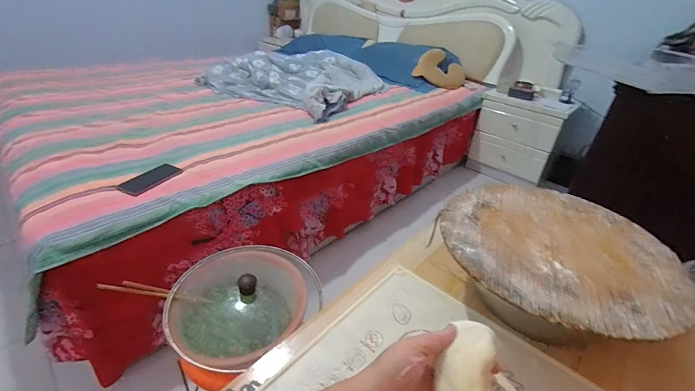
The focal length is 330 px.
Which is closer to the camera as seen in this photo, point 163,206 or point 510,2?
point 163,206

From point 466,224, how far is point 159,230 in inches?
30.14

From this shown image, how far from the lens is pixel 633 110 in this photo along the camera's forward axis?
3.094ft

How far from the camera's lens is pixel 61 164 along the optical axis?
3.195 ft

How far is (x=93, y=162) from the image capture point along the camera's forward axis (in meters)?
1.008

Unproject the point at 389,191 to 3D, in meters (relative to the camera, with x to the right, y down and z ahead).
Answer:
(0.202, -0.020, 1.593)

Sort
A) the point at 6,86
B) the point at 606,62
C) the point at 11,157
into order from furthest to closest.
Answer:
the point at 606,62
the point at 6,86
the point at 11,157

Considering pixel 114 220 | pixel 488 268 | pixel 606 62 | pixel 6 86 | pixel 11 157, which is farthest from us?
pixel 606 62

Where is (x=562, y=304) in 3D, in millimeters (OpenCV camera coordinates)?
(282, 144, 433)

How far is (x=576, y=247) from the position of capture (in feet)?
1.755

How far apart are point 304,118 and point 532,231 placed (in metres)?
1.086

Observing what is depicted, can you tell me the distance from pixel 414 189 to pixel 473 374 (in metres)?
1.506

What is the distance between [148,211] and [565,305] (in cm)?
90.7

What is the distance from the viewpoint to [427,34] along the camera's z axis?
7.635ft

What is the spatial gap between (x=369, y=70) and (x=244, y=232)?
1322mm

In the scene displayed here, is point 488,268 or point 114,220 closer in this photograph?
point 488,268

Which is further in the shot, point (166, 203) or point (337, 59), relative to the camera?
point (337, 59)

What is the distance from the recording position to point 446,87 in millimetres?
1943

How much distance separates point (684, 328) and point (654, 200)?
711 mm

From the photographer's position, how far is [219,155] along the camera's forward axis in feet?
3.582

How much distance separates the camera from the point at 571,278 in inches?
18.73

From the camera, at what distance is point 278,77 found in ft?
5.685

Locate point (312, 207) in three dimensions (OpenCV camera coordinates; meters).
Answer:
(-0.133, 0.045, 1.266)
